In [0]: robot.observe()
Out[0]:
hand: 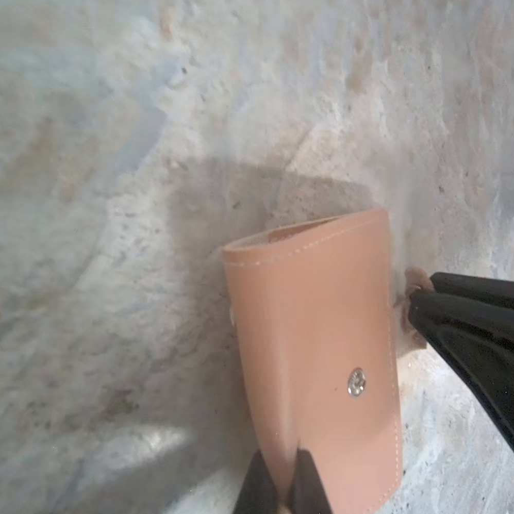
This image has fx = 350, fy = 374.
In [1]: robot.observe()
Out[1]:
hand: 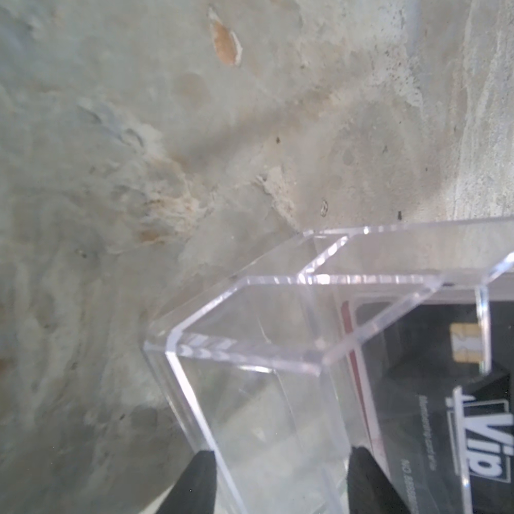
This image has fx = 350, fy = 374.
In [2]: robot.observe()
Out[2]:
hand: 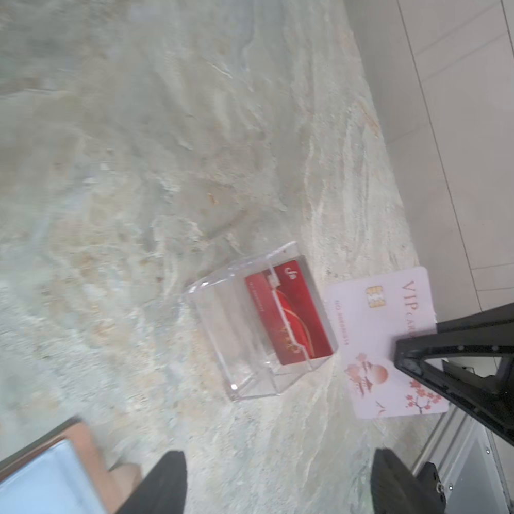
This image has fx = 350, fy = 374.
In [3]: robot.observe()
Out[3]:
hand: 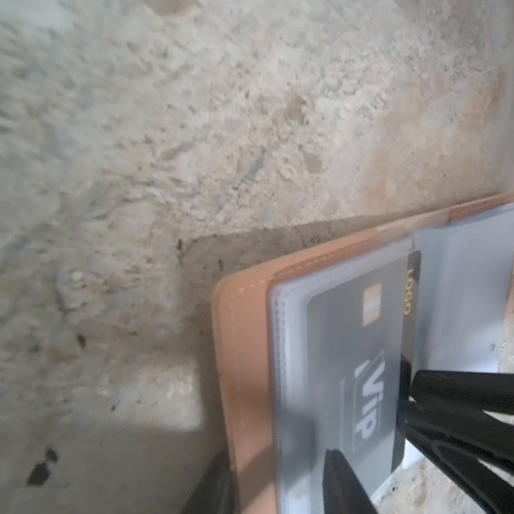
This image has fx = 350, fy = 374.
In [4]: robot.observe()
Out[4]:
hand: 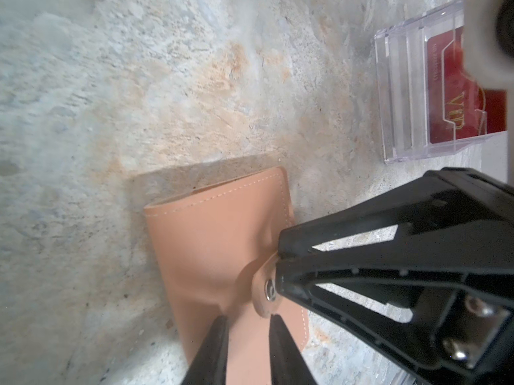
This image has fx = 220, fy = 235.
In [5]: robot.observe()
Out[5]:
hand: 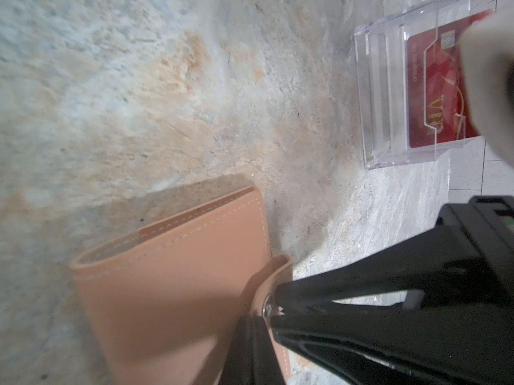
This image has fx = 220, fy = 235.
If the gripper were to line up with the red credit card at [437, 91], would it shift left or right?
Horizontally, the red credit card at [437, 91] is offset from the gripper to the right.

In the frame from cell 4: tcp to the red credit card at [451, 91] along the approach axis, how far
Moving straight along its axis, the tool tip reaches the level of the red credit card at [451, 91] after 13.4 centimetres.

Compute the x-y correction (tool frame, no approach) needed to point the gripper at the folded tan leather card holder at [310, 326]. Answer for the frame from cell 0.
Along its own axes, the gripper should go toward the folded tan leather card holder at [310, 326] by 0.9 centimetres right and 3.1 centimetres up.

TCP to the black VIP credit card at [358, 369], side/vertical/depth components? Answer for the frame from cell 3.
Your fingertips get to the black VIP credit card at [358, 369] if you move the hand 2.4 centimetres right, 1.5 centimetres up and 1.8 centimetres forward.

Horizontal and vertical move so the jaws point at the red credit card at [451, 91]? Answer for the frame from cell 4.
Depth aside, aligning with the red credit card at [451, 91] needs a move of 16.7 centimetres right and 7.8 centimetres up.

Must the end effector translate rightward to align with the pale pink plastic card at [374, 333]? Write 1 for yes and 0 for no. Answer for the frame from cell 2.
1

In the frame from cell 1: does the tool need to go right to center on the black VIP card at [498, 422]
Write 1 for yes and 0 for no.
1

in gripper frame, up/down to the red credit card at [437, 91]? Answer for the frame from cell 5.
In the end effector frame, the vertical misalignment between the approach axis and the red credit card at [437, 91] is 7.9 centimetres up.

